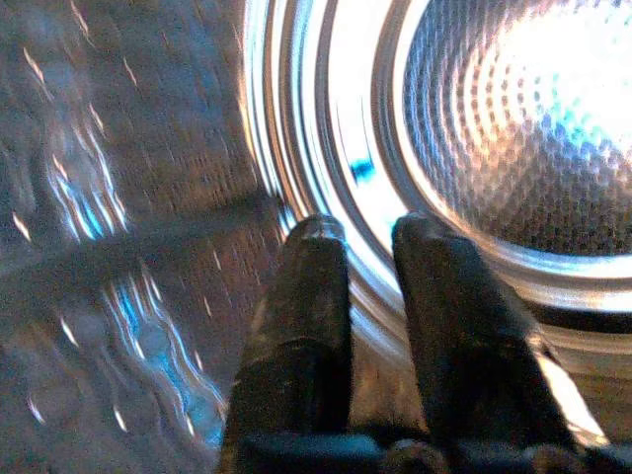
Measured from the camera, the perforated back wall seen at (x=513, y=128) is 16 in away.
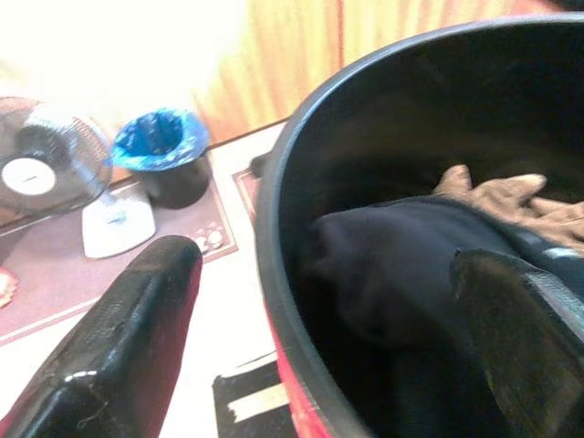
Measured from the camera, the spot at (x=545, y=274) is 3 in away.
